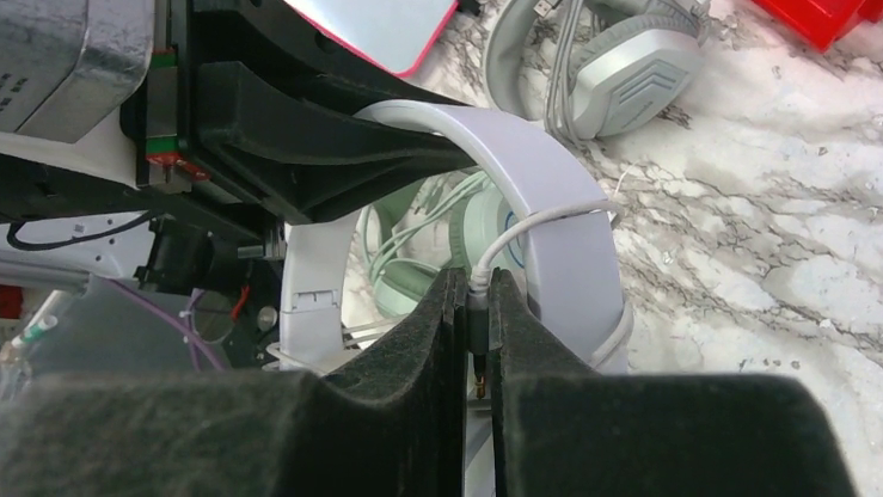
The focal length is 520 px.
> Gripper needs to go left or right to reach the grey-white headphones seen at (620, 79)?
right
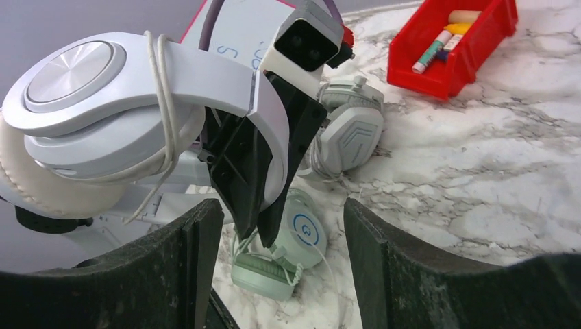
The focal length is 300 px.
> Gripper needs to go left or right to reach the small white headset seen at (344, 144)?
right
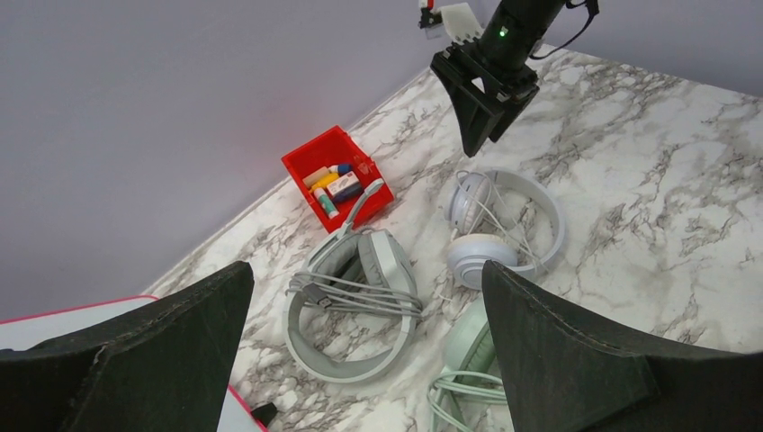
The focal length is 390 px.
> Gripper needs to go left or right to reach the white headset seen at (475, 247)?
right
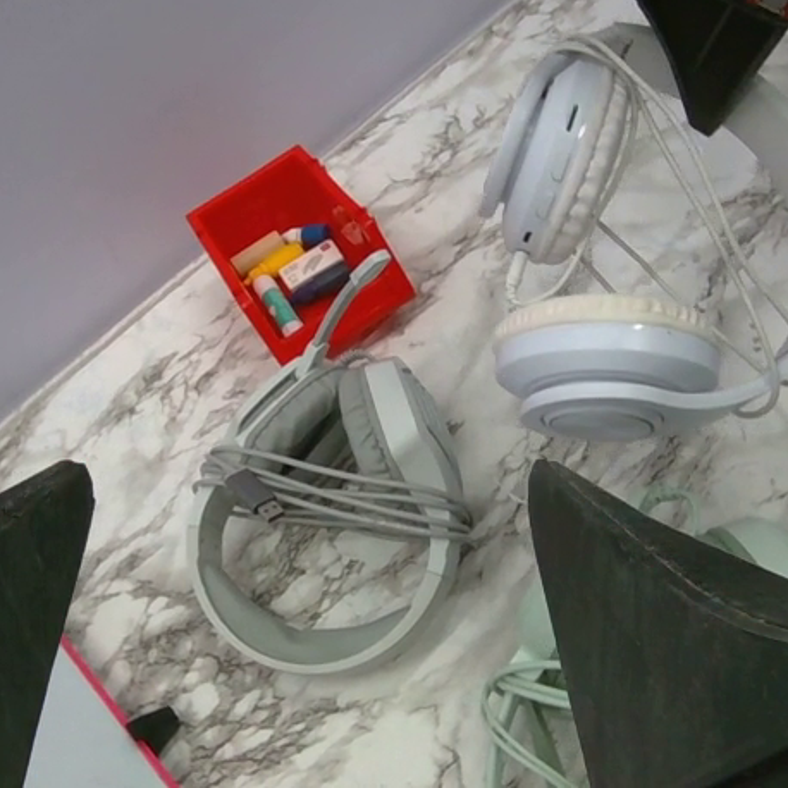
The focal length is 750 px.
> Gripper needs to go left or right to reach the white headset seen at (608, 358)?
right
